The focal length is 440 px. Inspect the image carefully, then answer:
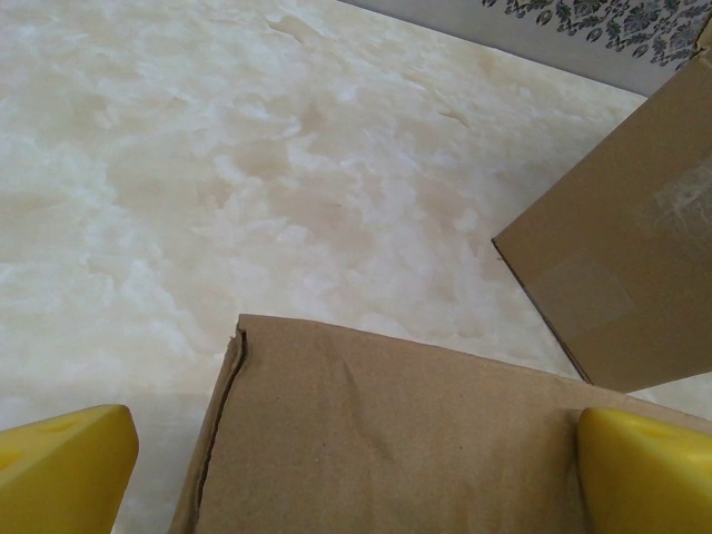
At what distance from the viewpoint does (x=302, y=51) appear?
32.2 centimetres

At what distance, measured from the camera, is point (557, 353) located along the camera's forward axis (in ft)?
0.912

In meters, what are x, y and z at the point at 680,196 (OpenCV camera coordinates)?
(0.161, -0.036, 0.210)

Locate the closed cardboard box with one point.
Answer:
(389, 446)

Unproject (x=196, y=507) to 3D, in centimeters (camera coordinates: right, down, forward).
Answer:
(-2.9, 4.5, 8.1)

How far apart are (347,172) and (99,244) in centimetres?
15.1

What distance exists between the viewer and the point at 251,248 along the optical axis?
0.246m

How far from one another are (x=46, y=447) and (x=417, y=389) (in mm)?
72

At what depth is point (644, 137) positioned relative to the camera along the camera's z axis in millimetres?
216

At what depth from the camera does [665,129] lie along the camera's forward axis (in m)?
0.207

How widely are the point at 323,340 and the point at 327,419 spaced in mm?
18

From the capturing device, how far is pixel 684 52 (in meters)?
0.453

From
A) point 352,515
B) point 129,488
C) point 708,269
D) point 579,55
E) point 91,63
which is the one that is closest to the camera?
point 352,515

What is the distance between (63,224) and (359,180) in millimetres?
170

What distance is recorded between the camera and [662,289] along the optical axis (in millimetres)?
233

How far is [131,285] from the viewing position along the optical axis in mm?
219

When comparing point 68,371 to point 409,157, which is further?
point 409,157

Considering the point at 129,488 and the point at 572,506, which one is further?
the point at 129,488
